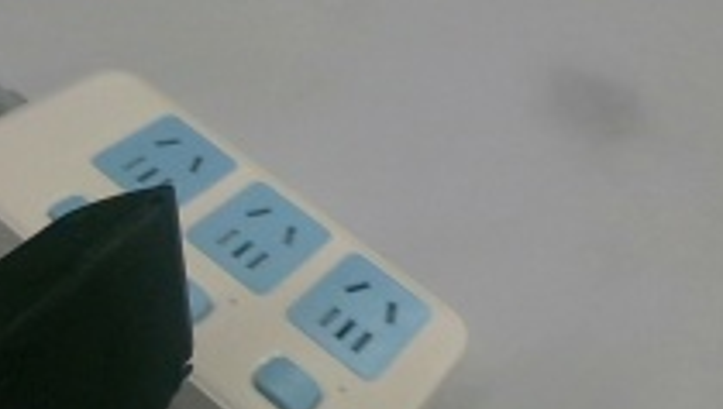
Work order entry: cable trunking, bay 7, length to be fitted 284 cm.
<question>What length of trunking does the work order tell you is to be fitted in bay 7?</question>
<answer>The work order lists 284 cm of trunking for bay 7.</answer>
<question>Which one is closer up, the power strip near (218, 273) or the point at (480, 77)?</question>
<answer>The power strip near (218, 273) is closer to the camera.</answer>
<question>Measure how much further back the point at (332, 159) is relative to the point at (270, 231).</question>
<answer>It's 64 mm farther away.</answer>
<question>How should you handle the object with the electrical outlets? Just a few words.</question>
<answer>Hold the casing, avoid the slots.</answer>
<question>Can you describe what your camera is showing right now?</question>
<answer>A white power strip with light blue sockets and switches lies on a plain grey surface, partly covered by a dark shape at the lower left.</answer>
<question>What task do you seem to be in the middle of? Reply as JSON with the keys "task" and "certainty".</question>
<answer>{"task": "possibly approaching or working with a power strip", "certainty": "low"}</answer>
